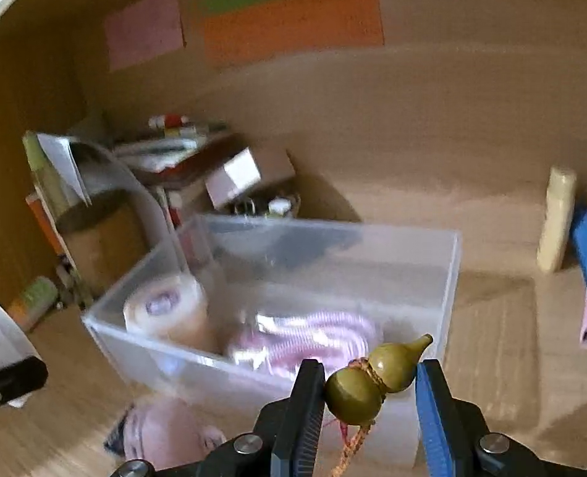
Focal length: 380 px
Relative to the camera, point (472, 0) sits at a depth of 0.267 m.
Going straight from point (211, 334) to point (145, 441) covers 0.119 m.
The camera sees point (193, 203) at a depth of 0.409 m.
